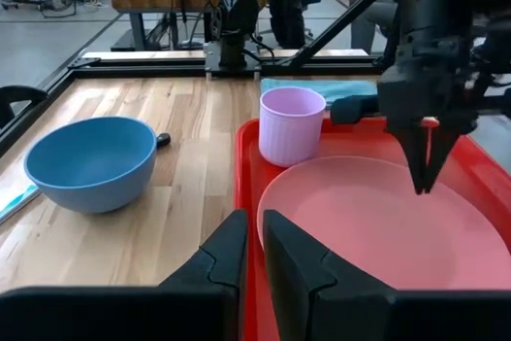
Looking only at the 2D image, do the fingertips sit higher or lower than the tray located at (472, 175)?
In the 2D image, the fingertips appear lower than the tray located at (472, 175).
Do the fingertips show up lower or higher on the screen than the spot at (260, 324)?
In the camera image, the fingertips appear higher than the spot at (260, 324).
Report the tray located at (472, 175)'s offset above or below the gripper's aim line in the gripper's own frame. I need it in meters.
The gripper's vertical error to the tray located at (472, 175), expressed in its own frame, is 0.093 m down.
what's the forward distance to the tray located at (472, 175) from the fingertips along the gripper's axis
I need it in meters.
Approx. 0.298 m.
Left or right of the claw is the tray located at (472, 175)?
Pretty sure it's right.
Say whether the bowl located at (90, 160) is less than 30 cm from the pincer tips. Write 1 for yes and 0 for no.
0
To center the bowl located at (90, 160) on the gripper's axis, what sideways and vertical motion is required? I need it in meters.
Move the gripper 0.206 m left and 0.079 m down.
